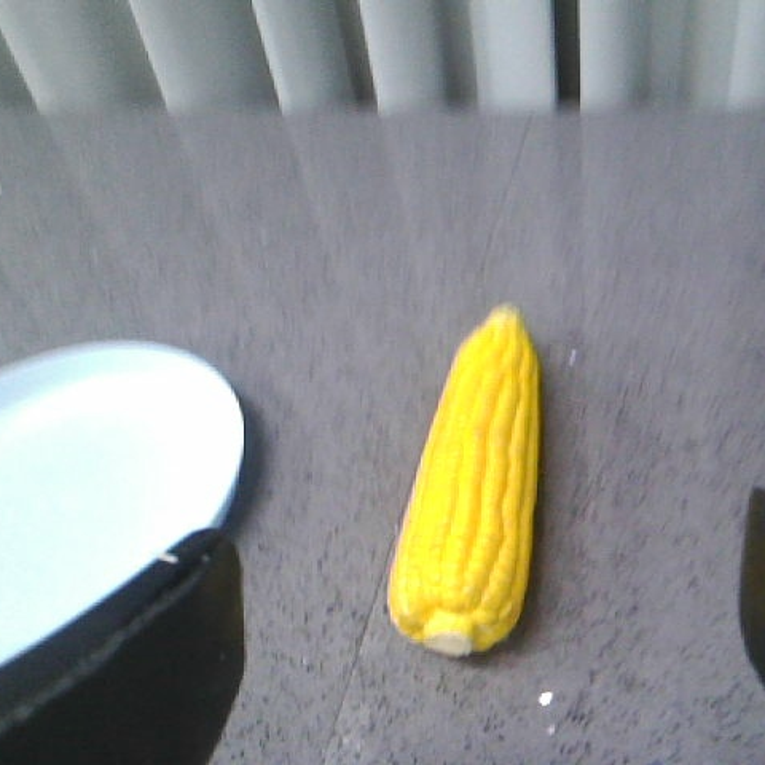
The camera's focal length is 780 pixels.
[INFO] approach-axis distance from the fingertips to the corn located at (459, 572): 13 cm.
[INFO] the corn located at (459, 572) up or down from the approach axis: Down.
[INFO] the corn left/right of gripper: Left.
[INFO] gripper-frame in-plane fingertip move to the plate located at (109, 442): 19 cm left, 11 cm down.
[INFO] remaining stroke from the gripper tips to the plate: 26 cm.
